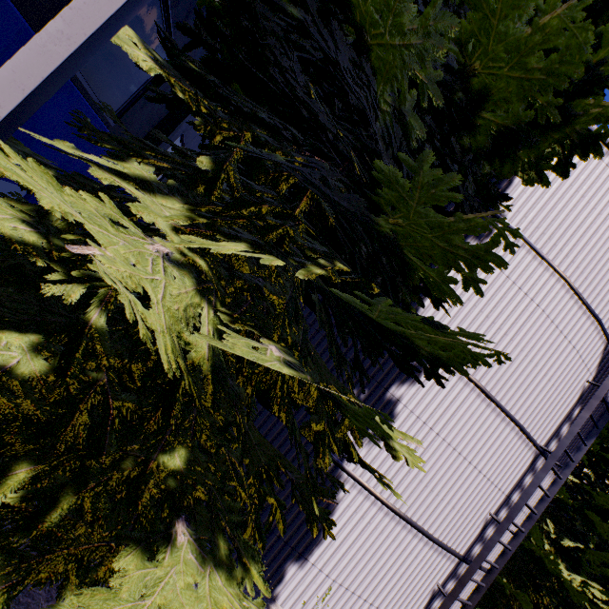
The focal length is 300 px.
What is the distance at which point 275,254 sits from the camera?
3.16m

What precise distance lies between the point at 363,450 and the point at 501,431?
3.22 meters

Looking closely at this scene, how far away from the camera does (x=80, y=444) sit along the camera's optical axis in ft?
9.03

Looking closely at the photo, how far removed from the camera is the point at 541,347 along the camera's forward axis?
6.76 metres

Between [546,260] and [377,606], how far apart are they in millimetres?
8212

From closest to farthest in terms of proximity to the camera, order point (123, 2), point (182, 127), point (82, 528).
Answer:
point (123, 2) < point (82, 528) < point (182, 127)

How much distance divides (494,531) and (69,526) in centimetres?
803

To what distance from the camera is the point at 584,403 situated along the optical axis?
298 inches

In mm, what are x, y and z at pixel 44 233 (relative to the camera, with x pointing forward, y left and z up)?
(2961, 2531, 689)

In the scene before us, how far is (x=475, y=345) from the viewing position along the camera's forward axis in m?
3.18

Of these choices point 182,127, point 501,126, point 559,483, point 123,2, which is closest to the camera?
point 123,2

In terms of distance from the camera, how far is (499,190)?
675 cm

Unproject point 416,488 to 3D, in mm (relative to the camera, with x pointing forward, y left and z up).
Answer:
(6328, -2324, -3827)

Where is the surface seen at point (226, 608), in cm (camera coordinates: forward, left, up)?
(231, 59, -230)

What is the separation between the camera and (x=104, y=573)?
2.98 m

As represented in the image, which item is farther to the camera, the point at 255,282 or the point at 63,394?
the point at 255,282

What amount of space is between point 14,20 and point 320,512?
885 centimetres

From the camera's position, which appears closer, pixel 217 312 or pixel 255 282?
pixel 217 312

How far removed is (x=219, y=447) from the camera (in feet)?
12.9

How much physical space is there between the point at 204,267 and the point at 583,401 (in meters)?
9.49

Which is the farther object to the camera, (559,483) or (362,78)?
(559,483)

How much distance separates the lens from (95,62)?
6.44 m

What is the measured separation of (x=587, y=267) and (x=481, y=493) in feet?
18.4
